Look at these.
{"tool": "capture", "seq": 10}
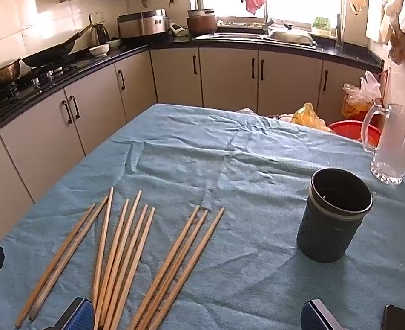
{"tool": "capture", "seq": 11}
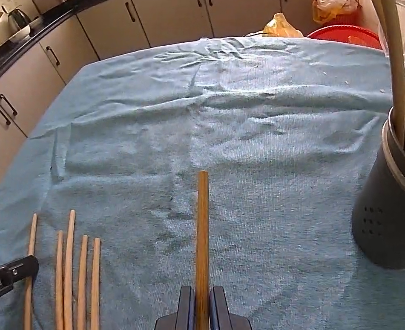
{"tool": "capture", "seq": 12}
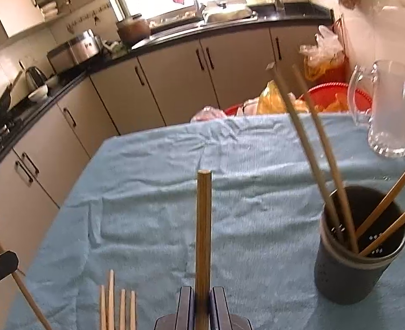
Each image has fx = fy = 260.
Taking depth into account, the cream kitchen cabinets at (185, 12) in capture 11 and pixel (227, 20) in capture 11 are 9 inches apart.
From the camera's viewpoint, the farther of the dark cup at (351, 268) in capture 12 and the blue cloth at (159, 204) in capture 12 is the blue cloth.
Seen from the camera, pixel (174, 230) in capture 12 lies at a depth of 14 inches.
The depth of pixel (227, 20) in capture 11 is 48 inches.
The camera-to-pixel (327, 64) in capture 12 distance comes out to 41 inches.
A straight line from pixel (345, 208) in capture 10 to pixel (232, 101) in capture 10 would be 56 inches long.
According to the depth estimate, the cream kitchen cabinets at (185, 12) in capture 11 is 48 inches from the camera.
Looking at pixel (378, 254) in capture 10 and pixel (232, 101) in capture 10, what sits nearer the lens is pixel (378, 254) in capture 10.
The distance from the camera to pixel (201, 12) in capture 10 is 67 inches.
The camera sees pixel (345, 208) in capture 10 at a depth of 12 inches.
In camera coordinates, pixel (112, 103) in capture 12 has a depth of 64 inches.
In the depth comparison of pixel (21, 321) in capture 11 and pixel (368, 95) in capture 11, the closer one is pixel (21, 321) in capture 11.
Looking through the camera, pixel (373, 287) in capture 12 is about 8 inches away.
